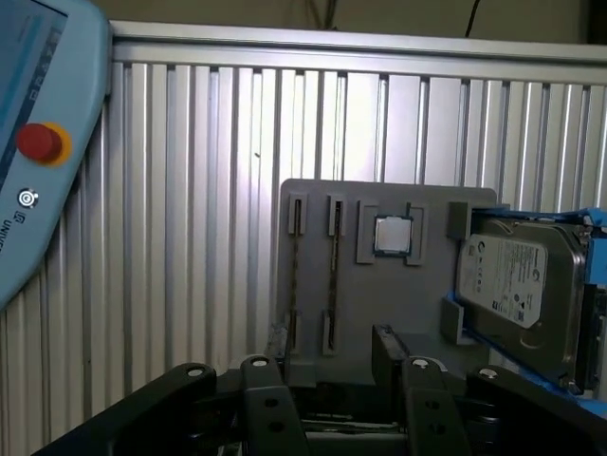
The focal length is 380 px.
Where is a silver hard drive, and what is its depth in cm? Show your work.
Pixel: (517, 285)
Opposite edges: (523, 365), (536, 220)
Size in pixels = √((536 − 523)² + (365 − 220)²) = 146 px
True size ≈ 9.9 cm
Depth = focal length × true size ÷ size in pixels = 380 × 9.9 ÷ 146 = 25.8 cm
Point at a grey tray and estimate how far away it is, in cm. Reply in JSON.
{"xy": [427, 203], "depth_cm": 35.2}
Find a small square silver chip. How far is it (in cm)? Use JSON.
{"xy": [392, 235], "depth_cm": 34.4}
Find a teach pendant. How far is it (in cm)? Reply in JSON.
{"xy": [37, 142], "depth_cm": 29.6}
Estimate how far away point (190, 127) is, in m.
0.35
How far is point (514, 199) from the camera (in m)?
0.36
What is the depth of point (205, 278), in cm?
36.1
